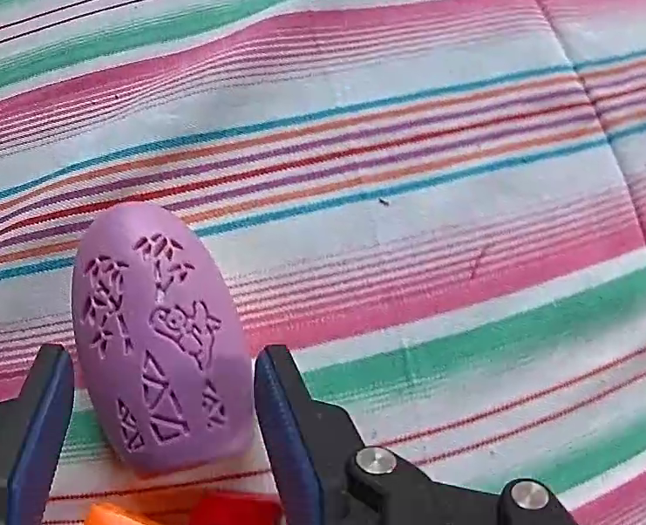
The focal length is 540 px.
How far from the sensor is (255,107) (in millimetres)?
168

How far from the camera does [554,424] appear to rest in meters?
0.15

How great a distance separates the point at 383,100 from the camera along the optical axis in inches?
6.77

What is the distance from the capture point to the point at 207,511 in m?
0.12

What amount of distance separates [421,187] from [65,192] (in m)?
0.11

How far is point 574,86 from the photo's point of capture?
17.9 centimetres

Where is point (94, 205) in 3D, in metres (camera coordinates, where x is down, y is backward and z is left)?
(-0.017, -0.155, 0.070)

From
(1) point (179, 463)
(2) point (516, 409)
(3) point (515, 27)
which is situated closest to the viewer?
(1) point (179, 463)

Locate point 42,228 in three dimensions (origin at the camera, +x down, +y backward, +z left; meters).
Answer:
(-0.010, -0.151, 0.088)

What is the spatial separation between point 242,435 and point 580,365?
0.10 m

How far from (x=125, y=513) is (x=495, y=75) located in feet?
0.59

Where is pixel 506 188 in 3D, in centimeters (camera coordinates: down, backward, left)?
(-2.2, -16.7, -6.1)

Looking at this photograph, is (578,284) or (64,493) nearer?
(64,493)

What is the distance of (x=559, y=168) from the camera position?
0.560 feet

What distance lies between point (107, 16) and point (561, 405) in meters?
0.21

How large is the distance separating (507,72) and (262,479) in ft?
0.51

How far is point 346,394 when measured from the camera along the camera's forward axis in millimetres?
146

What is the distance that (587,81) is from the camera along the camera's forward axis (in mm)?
181

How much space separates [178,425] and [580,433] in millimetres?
118

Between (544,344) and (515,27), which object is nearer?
(544,344)

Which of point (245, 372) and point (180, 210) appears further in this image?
point (180, 210)

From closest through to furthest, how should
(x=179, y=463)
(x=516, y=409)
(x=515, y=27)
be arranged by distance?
1. (x=179, y=463)
2. (x=516, y=409)
3. (x=515, y=27)

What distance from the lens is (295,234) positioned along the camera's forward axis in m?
0.16
